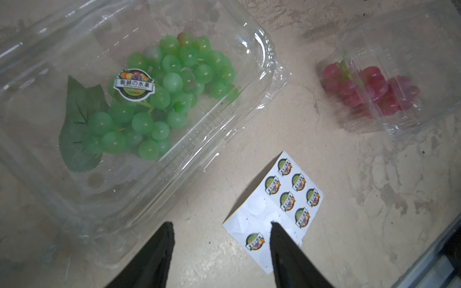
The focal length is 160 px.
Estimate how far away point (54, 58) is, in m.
0.18
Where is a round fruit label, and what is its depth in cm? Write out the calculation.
Location: (134, 84)
Endpoints: (122, 72), (147, 97)
Apparent size = √((147 - 122)² + (97 - 72)²) = 35 px
Actual size ≈ 2.3 cm
Distance = focal length · actual size / apparent size = 160 · 2.3 / 35 = 10.5 cm
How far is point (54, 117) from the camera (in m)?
0.17
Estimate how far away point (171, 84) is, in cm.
14.4
